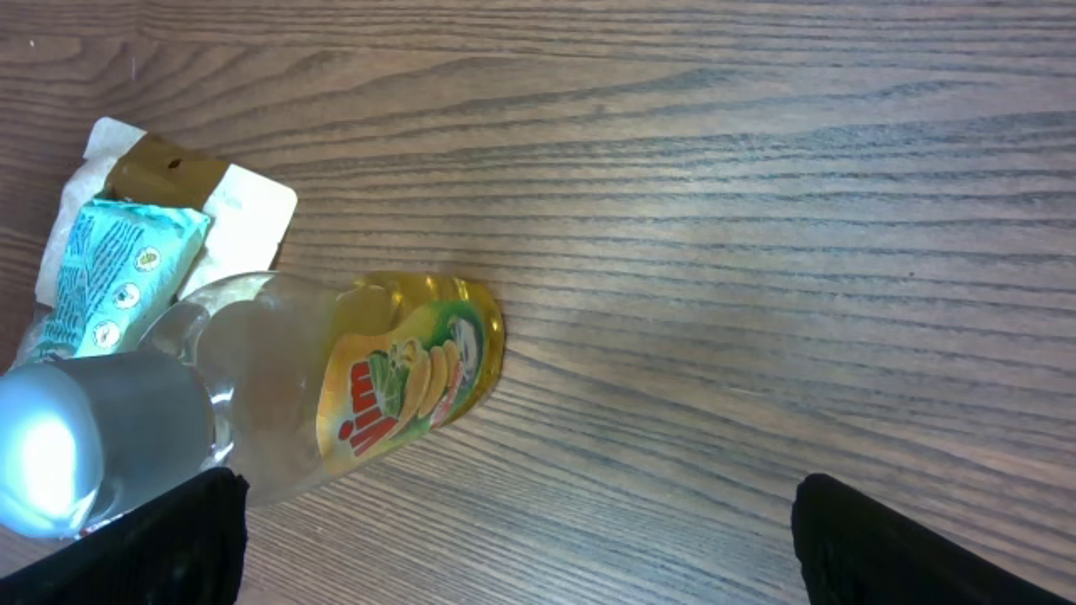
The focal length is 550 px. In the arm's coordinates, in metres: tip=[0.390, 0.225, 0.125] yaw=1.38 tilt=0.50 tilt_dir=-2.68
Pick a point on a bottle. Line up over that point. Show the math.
Bottle: pixel (290, 375)
Going straight down, the gripper lands at: (636, 374)
Offset right in the picture: about -0.064 m
Offset up in the picture: about 0.016 m
Picture right, in the arm's axes = (cos(yaw), sin(yaw)) = (cos(1.38), sin(1.38)) = (0.190, 0.982)
Picture up, in the arm's axes = (-sin(yaw), cos(yaw)) = (-0.982, 0.190)
Move = offset right * picture right + offset up * picture up = -0.064 * (0.190, 0.982) + 0.016 * (-0.982, 0.190) = (-0.028, -0.060) m
New position = tip + move = (0.390, 0.225) + (-0.028, -0.060) = (0.362, 0.165) m
Length of the move = sqrt((-0.028)^2 + (-0.060)^2) = 0.066 m
Lined up already (within 0.02 m)? 0.066 >= 0.02, so no
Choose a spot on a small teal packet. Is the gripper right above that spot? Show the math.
Small teal packet: pixel (137, 241)
Going straight down, the gripper lands at: (636, 374)
Offset right in the picture: about -0.234 m
Offset up in the picture: about 0.056 m
Picture right, in the arm's axes = (cos(yaw), sin(yaw)) = (cos(1.38), sin(1.38)) = (0.190, 0.982)
Picture up, in the arm's axes = (-sin(yaw), cos(yaw)) = (-0.982, 0.190)
Move = offset right * picture right + offset up * picture up = -0.234 * (0.190, 0.982) + 0.056 * (-0.982, 0.190) = (-0.099, -0.219) m
New position = tip + move = (0.390, 0.225) + (-0.099, -0.219) = (0.291, 0.006) m
Length of the move = sqrt((-0.099)^2 + (-0.219)^2) = 0.240 m
Lined up (within 0.02 m)? 0.240 >= 0.02, so no
